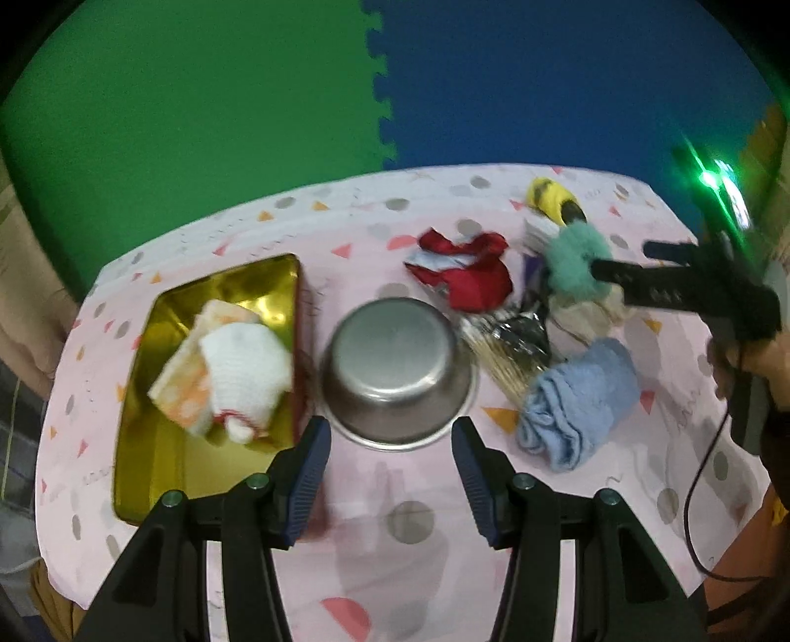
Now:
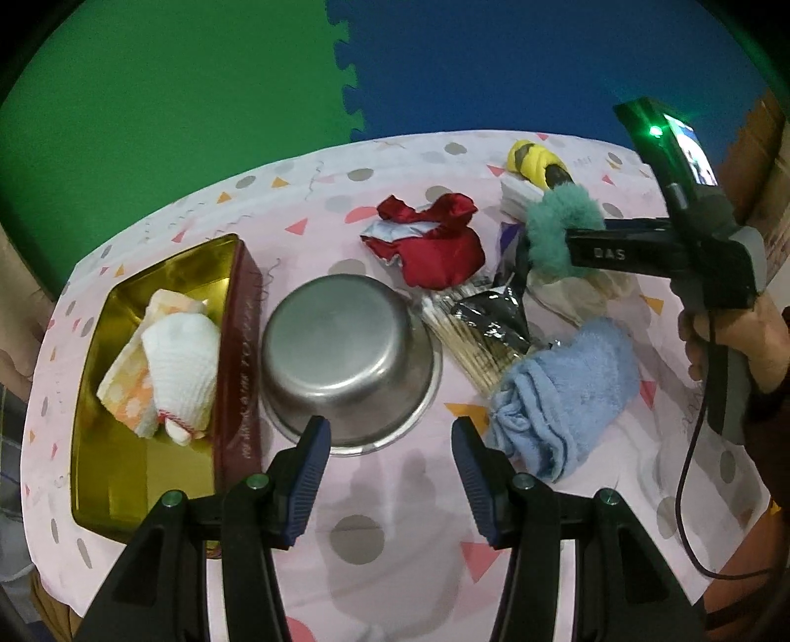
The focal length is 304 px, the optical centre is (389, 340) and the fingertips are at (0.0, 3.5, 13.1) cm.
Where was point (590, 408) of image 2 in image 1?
[599, 410]
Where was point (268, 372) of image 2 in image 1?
[336, 378]
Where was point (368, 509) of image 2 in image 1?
[421, 496]
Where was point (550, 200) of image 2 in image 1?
[566, 236]
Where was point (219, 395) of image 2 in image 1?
[288, 398]
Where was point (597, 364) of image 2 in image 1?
[604, 375]
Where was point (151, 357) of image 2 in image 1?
[212, 361]
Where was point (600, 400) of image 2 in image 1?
[607, 403]
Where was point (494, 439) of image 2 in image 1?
[524, 434]
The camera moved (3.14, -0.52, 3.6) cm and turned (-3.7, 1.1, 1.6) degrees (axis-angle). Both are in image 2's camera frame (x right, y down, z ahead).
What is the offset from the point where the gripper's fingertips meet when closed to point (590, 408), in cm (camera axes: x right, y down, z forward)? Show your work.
Match in image 1: (599, 410)
Lens distortion: too large to triangulate
Depth ~ 14.0 cm
Right of the camera ~ 11.2 cm
Down from the camera ~ 3.8 cm
From the fingertips = (right, down, depth) - fingertips = (11.2, 3.8, 14.0) - (0.0, 3.5, 13.1) = (11.2, 0.3, 0.9) cm
Would the fingertips close on that exact spot? no
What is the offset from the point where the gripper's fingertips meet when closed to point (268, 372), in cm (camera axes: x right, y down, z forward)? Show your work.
Match in image 1: (336, 378)
Lens distortion: too large to triangulate
Depth ~ 16.4 cm
Right of the camera ~ -6.9 cm
Down from the camera ~ 1.8 cm
From the fingertips = (right, down, depth) - fingertips = (-6.9, 1.8, 16.4) - (0.0, 3.5, 13.1) = (-6.9, -1.7, 3.3) cm
Would the fingertips close on that exact spot? no
